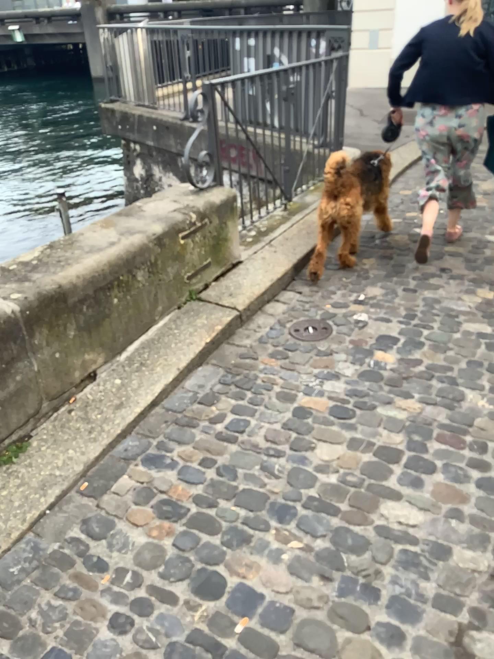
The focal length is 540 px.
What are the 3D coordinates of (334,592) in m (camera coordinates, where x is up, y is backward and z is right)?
(-0.77, -1.53, 0.25)

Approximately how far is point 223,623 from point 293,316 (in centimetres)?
176

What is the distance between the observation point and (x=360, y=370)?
246 cm

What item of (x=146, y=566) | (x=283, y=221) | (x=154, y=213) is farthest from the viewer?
(x=283, y=221)

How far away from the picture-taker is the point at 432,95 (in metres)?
3.00

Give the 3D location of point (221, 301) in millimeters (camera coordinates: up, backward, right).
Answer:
(119, -3037, -139)

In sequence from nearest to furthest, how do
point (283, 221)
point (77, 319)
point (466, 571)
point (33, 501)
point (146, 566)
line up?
point (466, 571)
point (146, 566)
point (33, 501)
point (77, 319)
point (283, 221)

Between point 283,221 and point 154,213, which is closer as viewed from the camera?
point 154,213

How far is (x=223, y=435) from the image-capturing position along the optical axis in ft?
7.11

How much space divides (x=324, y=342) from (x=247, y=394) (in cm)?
55

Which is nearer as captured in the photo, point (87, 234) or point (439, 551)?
point (439, 551)

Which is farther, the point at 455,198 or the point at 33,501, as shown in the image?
the point at 455,198

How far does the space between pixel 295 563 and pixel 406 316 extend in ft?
5.24

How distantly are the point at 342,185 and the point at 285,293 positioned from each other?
0.71 metres

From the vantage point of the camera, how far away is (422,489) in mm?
1829

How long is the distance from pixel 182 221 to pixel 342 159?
0.99 meters

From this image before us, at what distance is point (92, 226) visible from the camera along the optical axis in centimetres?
271

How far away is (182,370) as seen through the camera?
256 centimetres

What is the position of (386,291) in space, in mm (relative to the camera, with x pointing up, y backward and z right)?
(184, -3143, 818)

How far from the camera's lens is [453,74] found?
2.94m

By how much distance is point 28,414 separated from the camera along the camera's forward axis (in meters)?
2.17

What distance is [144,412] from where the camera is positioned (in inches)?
91.3

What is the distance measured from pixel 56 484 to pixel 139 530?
0.40 meters
